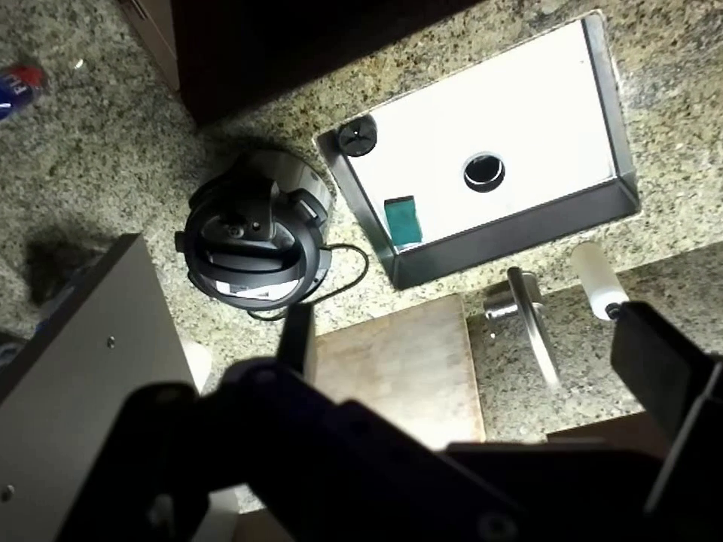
The pressure cooker measures 28.1 cm across.
Of the sink and the faucet, the more remote from the camera is the sink.
distance from the sink located at (520, 236) to the faucet located at (531, 323) is roughly 39.9 cm
As far as I can tell, the pressure cooker is 86.0 cm from the camera.
